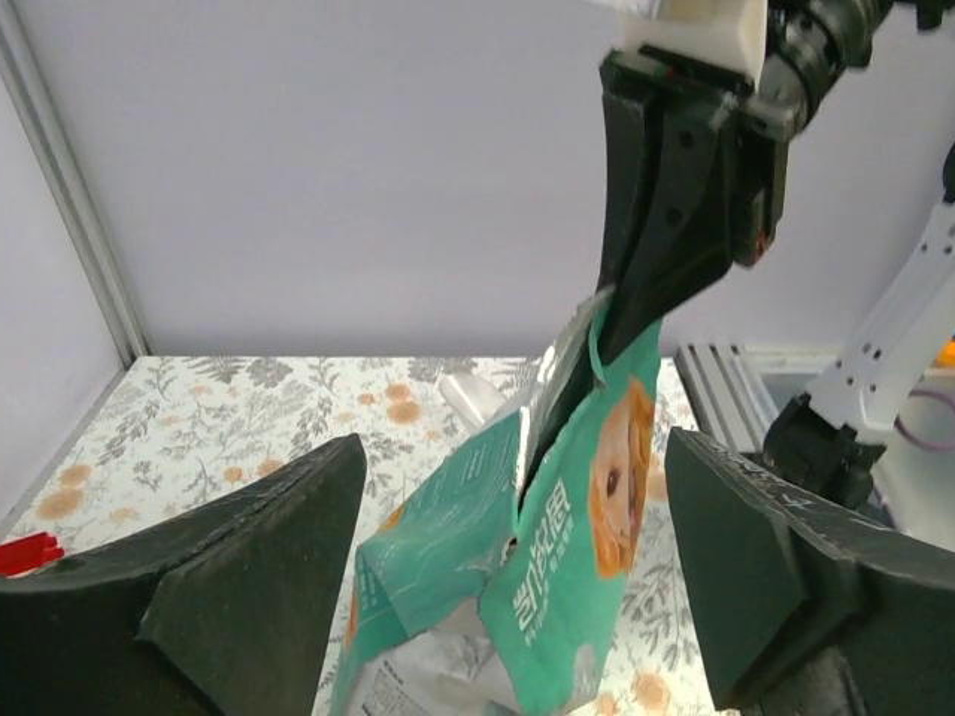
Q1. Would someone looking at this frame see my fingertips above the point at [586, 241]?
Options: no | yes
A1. no

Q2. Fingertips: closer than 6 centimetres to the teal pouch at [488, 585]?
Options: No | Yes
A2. No

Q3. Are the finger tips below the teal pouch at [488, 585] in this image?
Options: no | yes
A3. no

